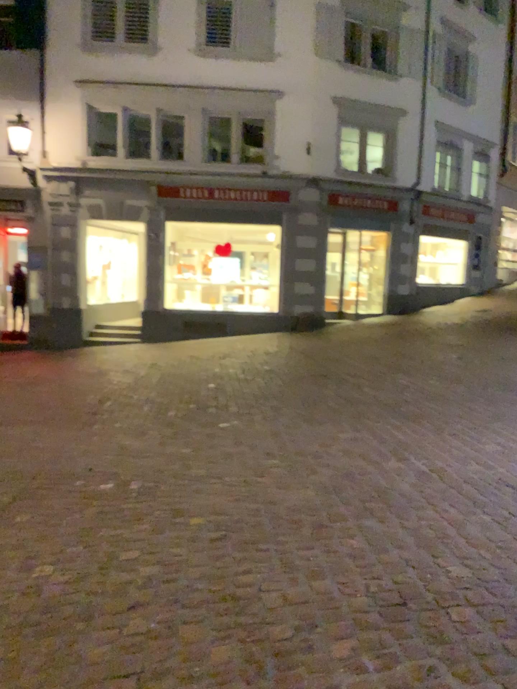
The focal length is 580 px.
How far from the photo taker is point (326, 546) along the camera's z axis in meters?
2.63

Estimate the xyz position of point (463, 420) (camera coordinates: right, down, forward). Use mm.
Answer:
(1611, 650, 4512)

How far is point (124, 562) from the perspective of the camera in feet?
8.65

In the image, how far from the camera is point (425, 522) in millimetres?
2797

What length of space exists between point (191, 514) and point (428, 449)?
171 centimetres

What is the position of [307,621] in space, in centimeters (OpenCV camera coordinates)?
(18, 102, 206)

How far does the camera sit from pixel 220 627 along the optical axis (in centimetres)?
208

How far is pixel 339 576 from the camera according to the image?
2352 millimetres

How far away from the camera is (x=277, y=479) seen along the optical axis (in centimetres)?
359

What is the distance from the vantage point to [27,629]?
218cm

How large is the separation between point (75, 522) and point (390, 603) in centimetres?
181

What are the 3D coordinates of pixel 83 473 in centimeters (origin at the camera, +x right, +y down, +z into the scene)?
(-121, 95, 399)

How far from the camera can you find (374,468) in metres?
3.63

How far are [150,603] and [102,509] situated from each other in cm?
115

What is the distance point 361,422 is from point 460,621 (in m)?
2.74

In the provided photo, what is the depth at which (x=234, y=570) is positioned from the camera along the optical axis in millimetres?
2473
